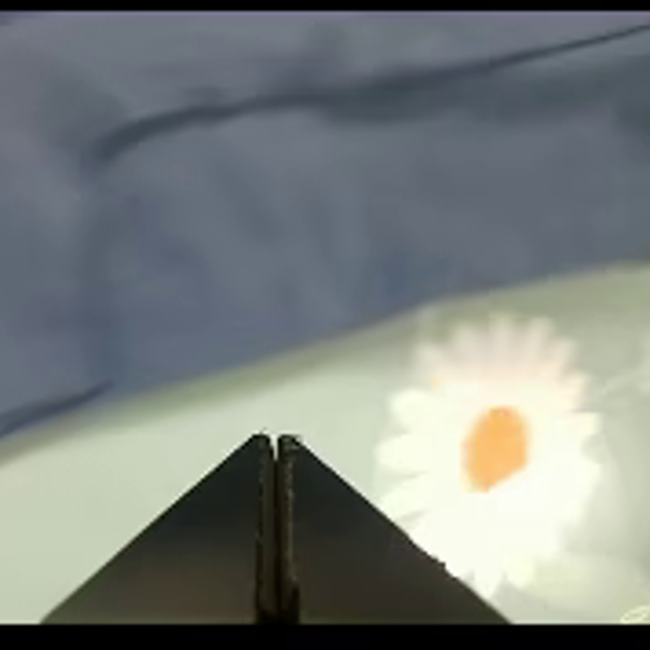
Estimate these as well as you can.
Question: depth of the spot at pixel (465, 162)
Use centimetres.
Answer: Its depth is about 36.8 cm.

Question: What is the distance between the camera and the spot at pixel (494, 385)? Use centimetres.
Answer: 38.0 cm.

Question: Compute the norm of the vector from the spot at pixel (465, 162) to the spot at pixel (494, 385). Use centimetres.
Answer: About 9.5 cm apart.

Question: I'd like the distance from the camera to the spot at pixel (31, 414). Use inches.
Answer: 10.8 in.

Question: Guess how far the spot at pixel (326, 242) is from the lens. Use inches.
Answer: That's 13.1 in.

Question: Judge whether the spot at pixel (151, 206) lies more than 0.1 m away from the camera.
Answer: yes

